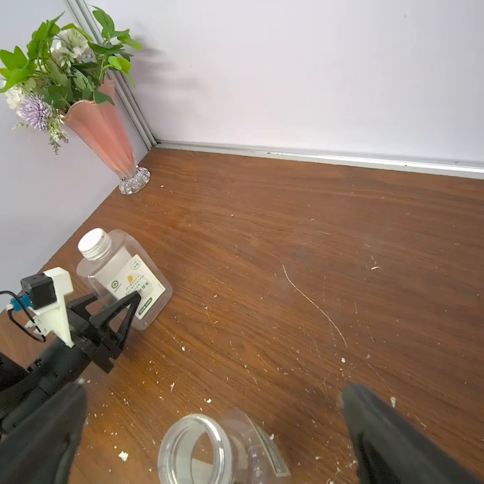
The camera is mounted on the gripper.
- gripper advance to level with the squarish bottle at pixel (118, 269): 25.9 centimeters
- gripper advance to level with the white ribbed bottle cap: 26.0 centimeters
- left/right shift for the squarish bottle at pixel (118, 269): left 12.0 centimeters
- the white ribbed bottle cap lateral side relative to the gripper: left
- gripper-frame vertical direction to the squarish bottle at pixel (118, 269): down
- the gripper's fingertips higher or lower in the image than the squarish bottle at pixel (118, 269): lower
